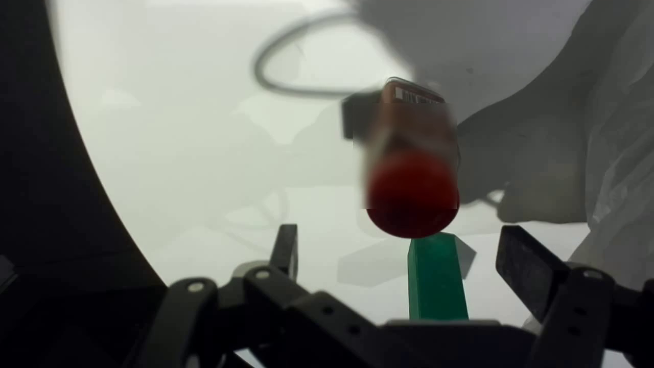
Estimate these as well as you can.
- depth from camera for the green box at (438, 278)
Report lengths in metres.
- 0.281 metres
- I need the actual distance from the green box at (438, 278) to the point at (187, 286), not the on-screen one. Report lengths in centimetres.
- 21.8 centimetres
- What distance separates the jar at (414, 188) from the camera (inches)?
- 6.8 inches
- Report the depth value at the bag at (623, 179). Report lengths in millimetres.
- 193 millimetres
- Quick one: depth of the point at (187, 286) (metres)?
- 0.106 metres
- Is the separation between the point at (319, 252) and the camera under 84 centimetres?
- yes
